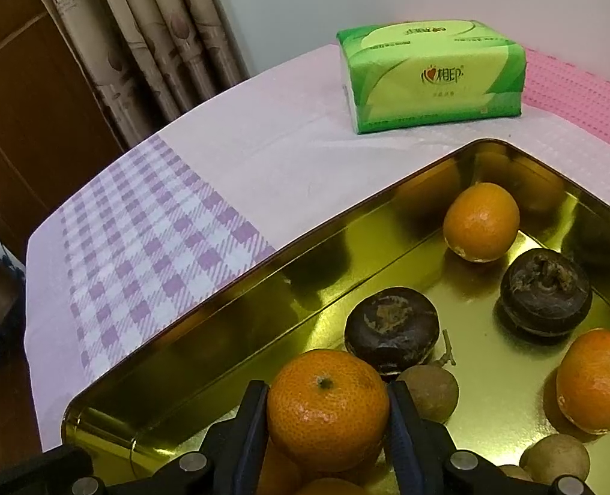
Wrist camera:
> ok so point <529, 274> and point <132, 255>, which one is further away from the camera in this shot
Probably point <132, 255>.
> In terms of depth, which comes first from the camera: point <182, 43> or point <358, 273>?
Point <358, 273> is closer.
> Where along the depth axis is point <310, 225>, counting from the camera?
That's 0.216 meters.
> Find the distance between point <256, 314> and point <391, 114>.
About 0.183 meters apart.
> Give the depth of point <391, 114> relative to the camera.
Roughly 0.255 meters.
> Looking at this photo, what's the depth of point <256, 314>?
0.151 meters, roughly.
